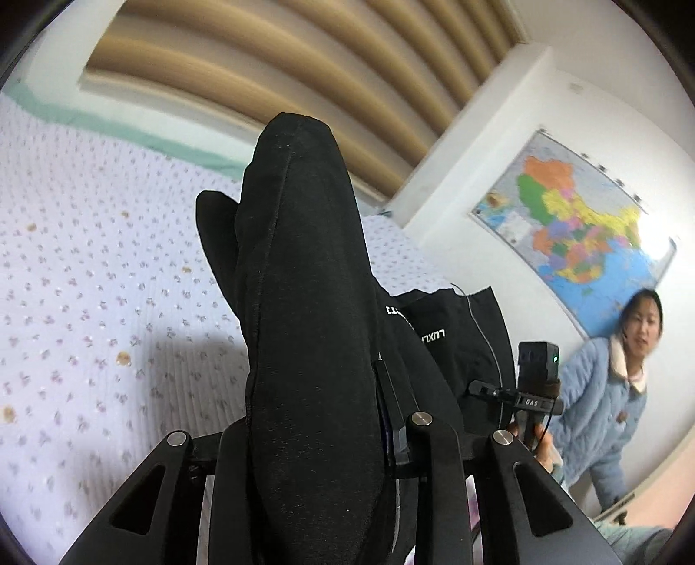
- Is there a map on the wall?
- Yes, a colourful map hangs on the wall.
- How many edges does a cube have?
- A cube has 12 edges.
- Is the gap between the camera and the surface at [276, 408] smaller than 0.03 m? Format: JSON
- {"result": false}
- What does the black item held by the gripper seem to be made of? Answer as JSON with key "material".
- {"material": "fabric"}
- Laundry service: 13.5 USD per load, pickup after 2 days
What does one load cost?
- One load costs 13.5 USD.
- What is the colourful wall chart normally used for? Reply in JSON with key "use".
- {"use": "showing regions and where places are"}
